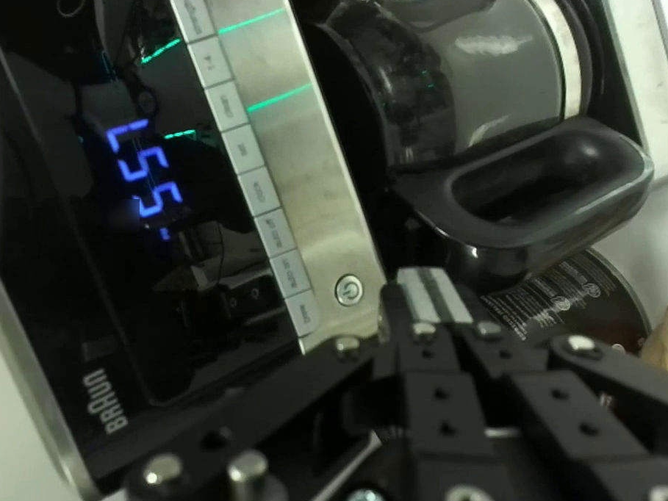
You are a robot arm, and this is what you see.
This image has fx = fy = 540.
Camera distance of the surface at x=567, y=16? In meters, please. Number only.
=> 0.284
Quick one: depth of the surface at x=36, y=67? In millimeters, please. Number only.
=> 167
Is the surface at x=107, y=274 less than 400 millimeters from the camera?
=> Yep.
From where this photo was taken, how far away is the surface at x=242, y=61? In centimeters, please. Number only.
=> 19.7
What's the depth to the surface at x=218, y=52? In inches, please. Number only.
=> 7.5
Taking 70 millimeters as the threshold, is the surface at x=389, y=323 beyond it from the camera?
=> Yep.
